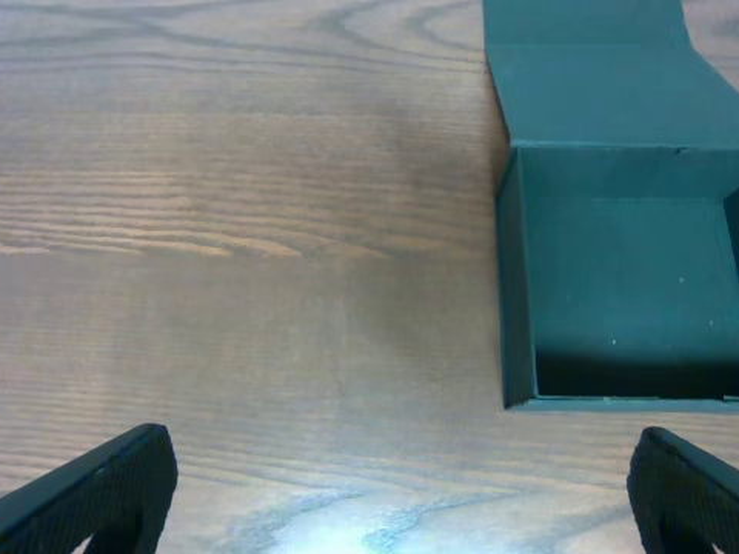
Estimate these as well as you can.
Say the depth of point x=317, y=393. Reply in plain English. Point x=317, y=393 appears at a camera distance of 0.387 metres.
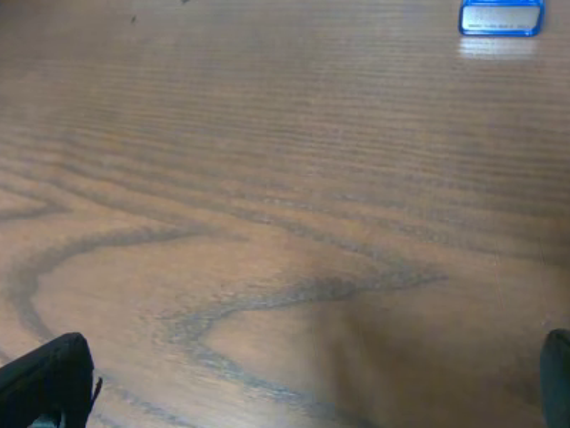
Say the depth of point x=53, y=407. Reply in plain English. Point x=53, y=407 appears at a camera distance of 0.088 metres.
